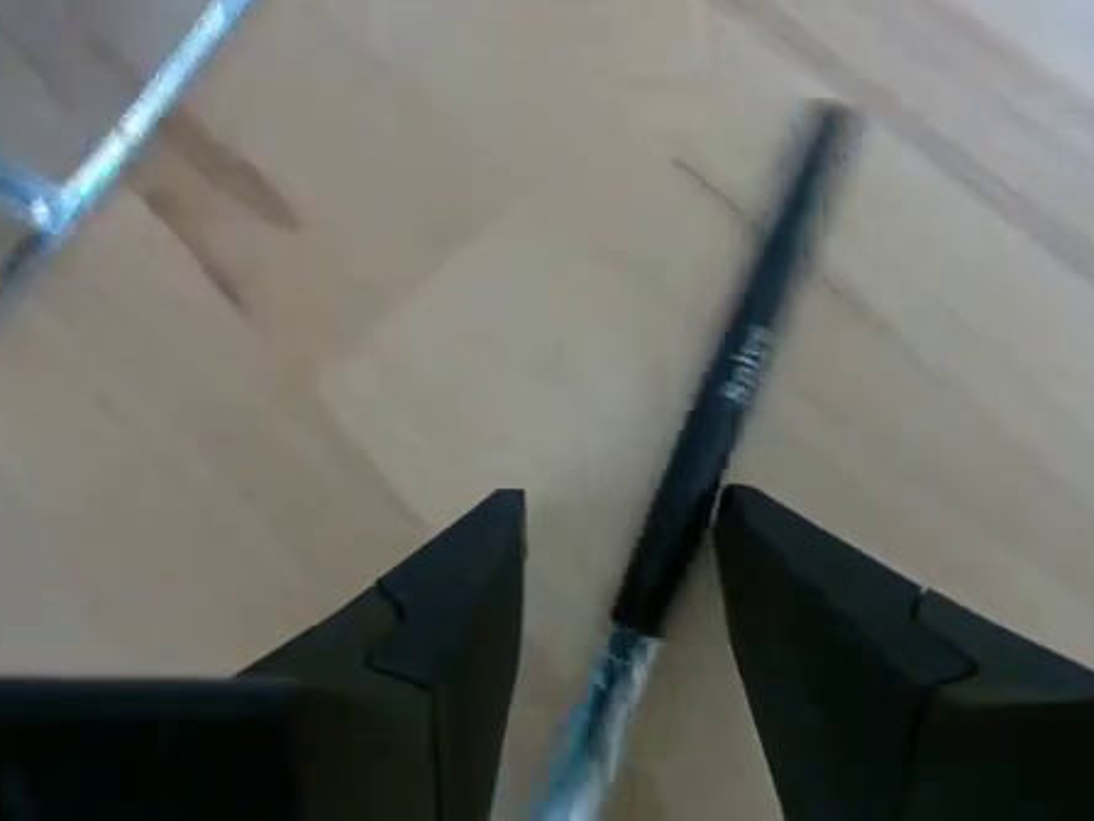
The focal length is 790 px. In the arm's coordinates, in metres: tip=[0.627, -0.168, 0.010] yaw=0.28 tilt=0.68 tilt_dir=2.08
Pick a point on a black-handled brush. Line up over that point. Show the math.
Black-handled brush: at (721, 419)
Where the gripper would land: (631, 530)
Gap right in the picture ≈ 0.013 m
Gap up in the picture ≈ 0.015 m
Picture right, in the arm's axes = (cos(yaw), sin(yaw)) = (cos(0.28), sin(0.28)) = (0.961, 0.276)
Picture up, in the arm's axes = (-sin(yaw), cos(yaw)) = (-0.276, 0.961)
Move = gap right × picture right + gap up × picture up = 0.013 × (0.961, 0.276) + 0.015 × (-0.276, 0.961) = (0.008, 0.018) m
New position = tip + move = (0.627, -0.168) + (0.008, 0.018) = (0.635, -0.150) m
Distance to move = √(0.008² + 0.018²) = 0.01970 m
Already lined up (within 0.02 m)? 0.01970 < 0.02, so yes
